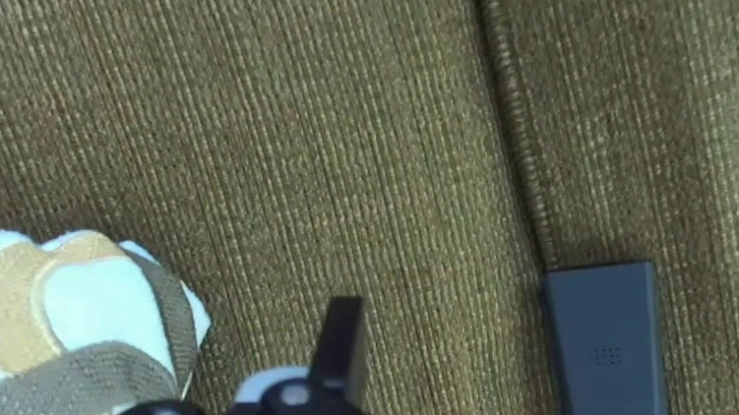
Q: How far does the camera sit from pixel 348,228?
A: It's 30.6 centimetres away.
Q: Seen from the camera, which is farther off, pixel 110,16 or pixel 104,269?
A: That would be pixel 110,16.
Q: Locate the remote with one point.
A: 609,371
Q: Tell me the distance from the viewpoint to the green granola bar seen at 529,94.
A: The camera can't see the green granola bar from here.
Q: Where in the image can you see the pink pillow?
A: No pink pillow in view, so I can't say.
